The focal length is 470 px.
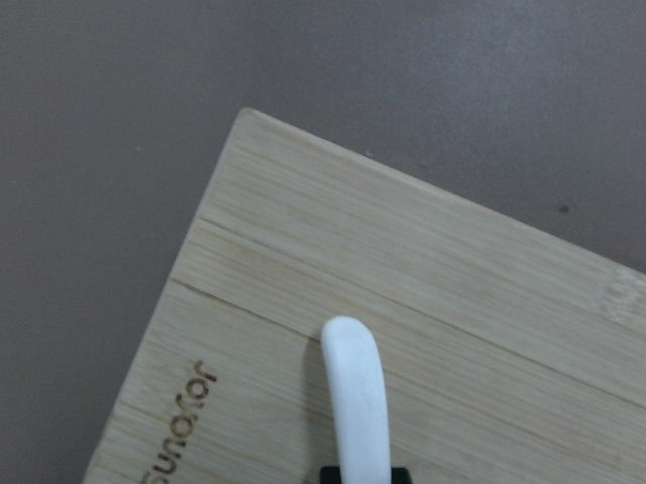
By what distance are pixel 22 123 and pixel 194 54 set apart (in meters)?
0.069

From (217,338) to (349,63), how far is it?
0.110 m

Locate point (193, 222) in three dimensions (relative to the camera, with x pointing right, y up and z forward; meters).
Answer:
(-0.044, 0.006, 0.157)

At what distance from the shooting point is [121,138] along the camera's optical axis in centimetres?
17.4

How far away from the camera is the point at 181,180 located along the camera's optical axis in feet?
0.570

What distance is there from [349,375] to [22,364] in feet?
0.412

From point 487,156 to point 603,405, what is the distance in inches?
3.73

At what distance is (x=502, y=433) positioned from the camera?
157 mm

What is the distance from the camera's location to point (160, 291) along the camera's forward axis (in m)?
0.173

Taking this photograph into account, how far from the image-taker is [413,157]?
0.570 feet

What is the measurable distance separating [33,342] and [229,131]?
0.107 m

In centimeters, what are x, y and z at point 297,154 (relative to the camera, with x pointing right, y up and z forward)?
(-0.9, 2.9, 15.8)

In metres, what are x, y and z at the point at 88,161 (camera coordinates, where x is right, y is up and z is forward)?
(-0.088, 0.029, 0.174)

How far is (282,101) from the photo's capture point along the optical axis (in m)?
0.174

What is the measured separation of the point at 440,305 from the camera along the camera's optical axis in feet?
0.515

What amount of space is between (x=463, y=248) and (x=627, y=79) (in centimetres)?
9.3

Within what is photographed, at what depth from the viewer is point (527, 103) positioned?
174 mm

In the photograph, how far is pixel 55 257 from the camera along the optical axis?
0.570 ft
